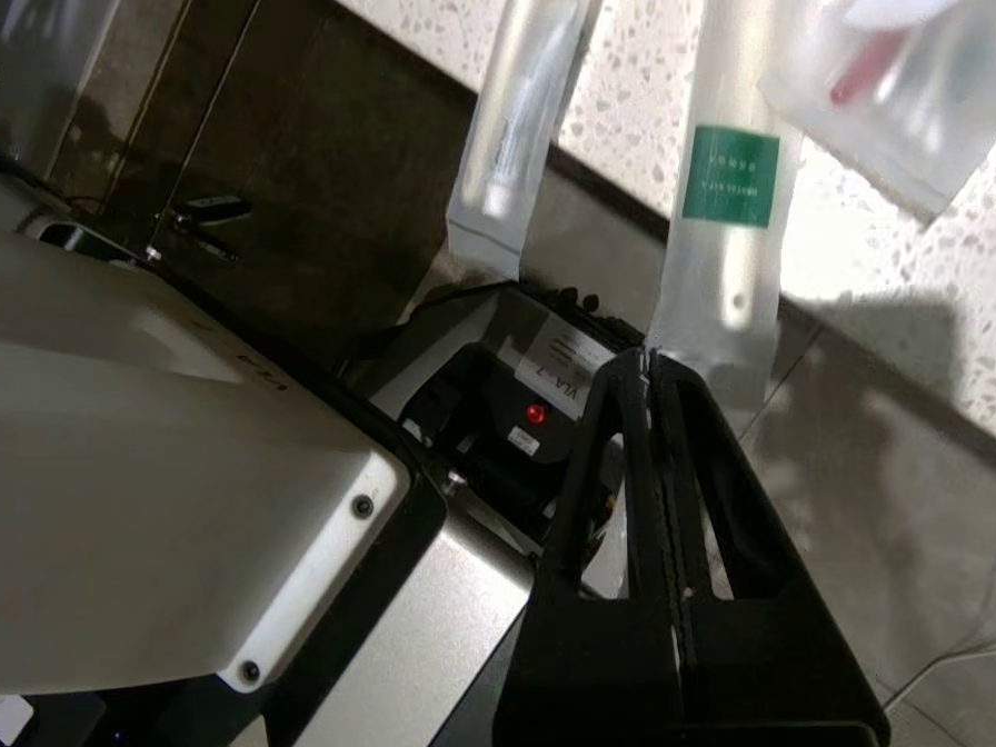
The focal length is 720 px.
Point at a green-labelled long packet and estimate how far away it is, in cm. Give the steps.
Position in the image: (728, 201)
Opposite edges: (677, 197), (787, 215)
Apparent size = sqrt((787 - 677)^2 + (215 - 197)^2) = 111 px
Physical size ≈ 3.6 cm
Distance from the camera = focal length * physical size / apparent size = 720 * 3.6 / 111 = 23.4 cm
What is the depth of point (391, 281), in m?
1.139
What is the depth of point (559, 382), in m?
0.908
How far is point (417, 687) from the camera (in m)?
0.323
